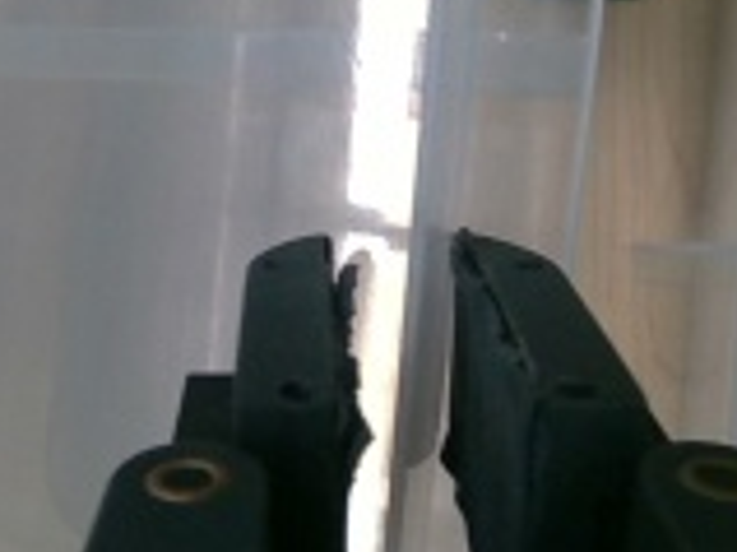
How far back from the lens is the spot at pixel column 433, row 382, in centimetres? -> 11.0 centimetres
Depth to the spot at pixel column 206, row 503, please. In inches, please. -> 2.7 inches
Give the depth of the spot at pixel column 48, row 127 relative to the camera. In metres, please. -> 0.196 metres
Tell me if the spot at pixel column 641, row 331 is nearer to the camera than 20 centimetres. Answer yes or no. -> No
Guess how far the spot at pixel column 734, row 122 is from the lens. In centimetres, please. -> 25.4 centimetres
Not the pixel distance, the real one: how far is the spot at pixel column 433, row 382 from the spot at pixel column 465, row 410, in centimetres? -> 1.2 centimetres
